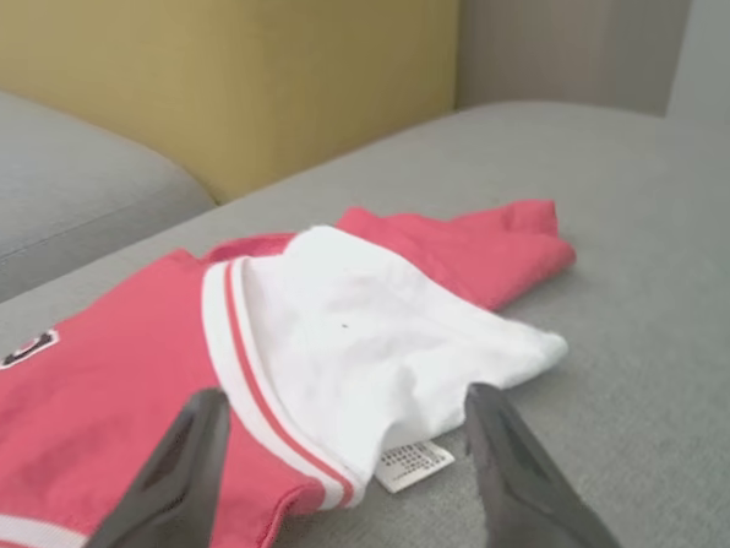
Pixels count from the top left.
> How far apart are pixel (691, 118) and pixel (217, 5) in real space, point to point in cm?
65.5
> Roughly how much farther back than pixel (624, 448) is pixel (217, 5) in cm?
33.2
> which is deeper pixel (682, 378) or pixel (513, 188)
pixel (513, 188)
